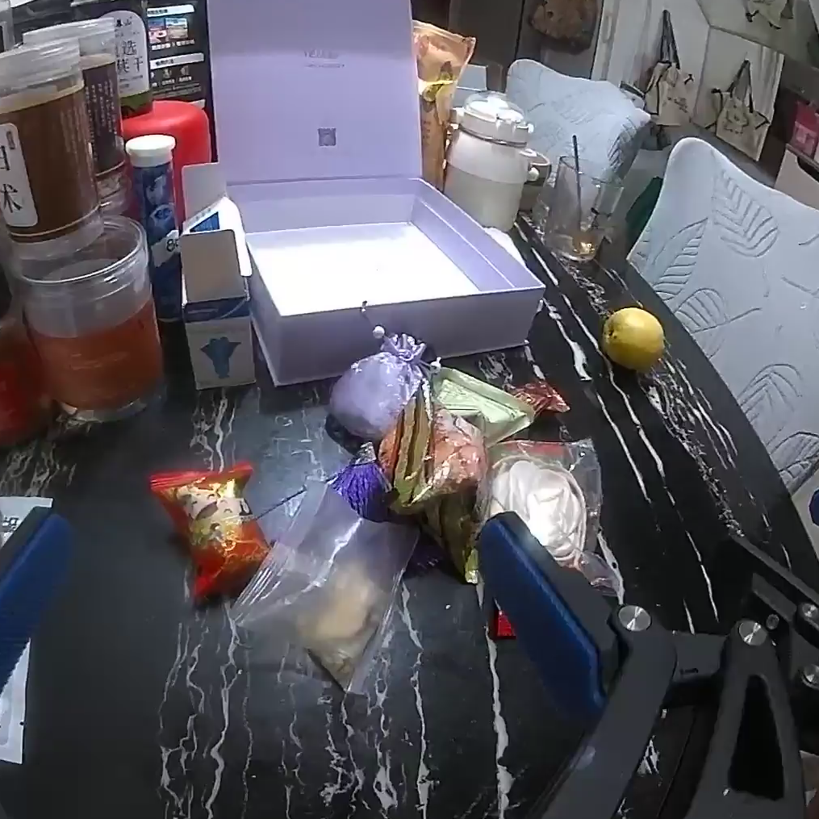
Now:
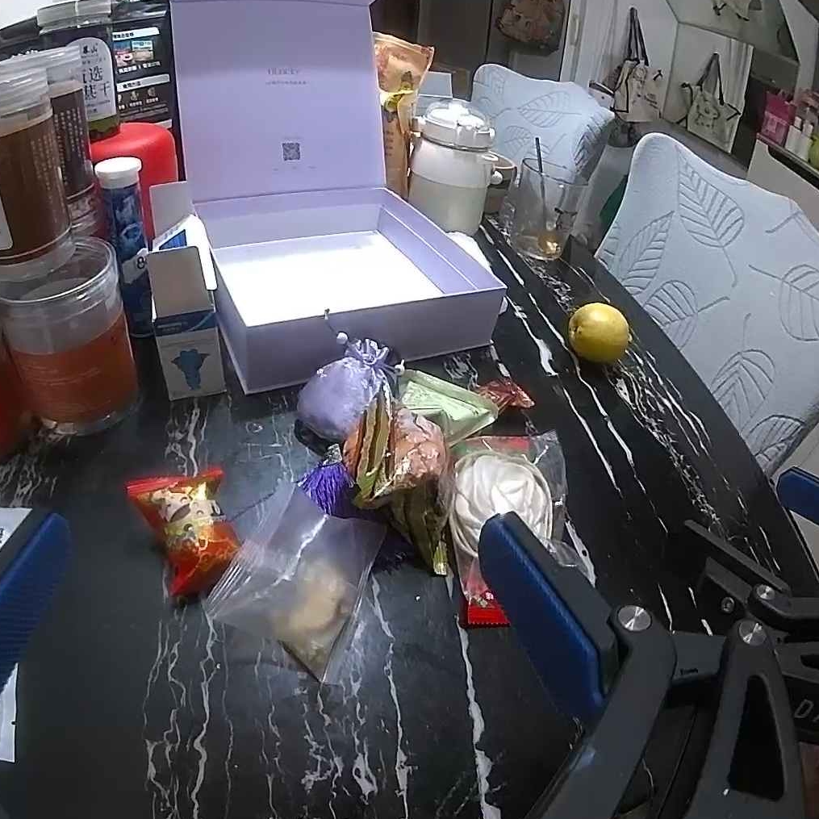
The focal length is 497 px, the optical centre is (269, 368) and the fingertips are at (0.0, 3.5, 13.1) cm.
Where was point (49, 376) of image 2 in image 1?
[71, 359]
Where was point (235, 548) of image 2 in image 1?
[263, 549]
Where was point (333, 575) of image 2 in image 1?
[365, 582]
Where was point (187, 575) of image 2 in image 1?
[212, 576]
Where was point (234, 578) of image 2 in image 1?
[263, 582]
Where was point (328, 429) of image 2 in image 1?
[361, 427]
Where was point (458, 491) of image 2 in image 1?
[494, 497]
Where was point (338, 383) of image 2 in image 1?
[373, 379]
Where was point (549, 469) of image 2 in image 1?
[584, 477]
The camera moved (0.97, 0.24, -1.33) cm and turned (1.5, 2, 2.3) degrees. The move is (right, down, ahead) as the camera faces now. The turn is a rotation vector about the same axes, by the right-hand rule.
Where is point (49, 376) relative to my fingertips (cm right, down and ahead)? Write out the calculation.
In image 1: (71, 359)
Lens distortion: small
With the camera's turn undone = (71, 359) rotated by (-1.5, -2, -2.3) degrees = (51, 380)
Shift in y = 380 - 376 = 4 px, too small to triangulate
Depth ≈ 28.3 cm
Right of the camera ≈ -13.4 cm
Down from the camera ≈ 0.5 cm
Offset = (right, down, depth) - fingertips = (-13.4, 0.5, 28.3) - (0.0, 3.5, 13.1) = (-13.4, -3.0, 15.2) cm
Between the fingers? no
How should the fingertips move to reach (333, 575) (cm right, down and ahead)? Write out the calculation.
In image 1: (365, 582)
Lens distortion: too large to triangulate
Depth ≈ 22.3 cm
Right of the camera ≈ 3.1 cm
Down from the camera ≈ 10.0 cm
Offset = (right, down, depth) - fingertips = (3.1, 10.0, 22.3) - (0.0, 3.5, 13.1) = (3.1, 6.5, 9.2) cm
Between the fingers? no
